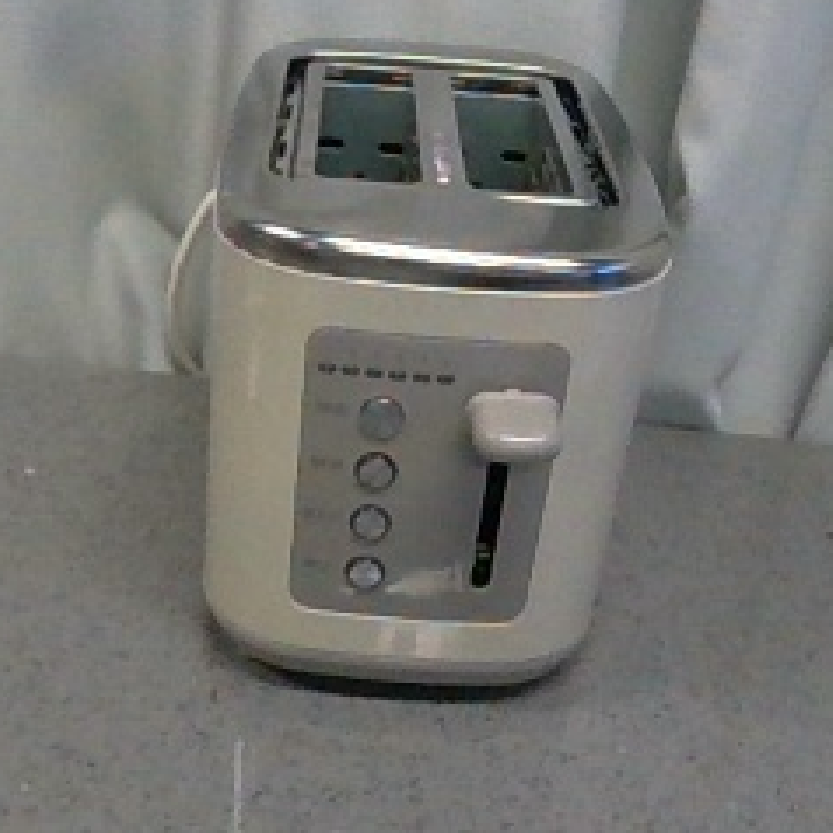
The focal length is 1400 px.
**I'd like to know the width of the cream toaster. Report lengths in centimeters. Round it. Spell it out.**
fourteen centimetres

